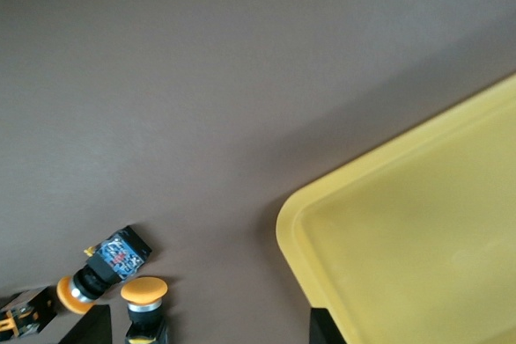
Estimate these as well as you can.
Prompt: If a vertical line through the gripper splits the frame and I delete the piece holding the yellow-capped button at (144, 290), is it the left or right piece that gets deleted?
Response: left

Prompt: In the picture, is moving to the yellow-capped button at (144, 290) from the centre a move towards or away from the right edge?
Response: away from

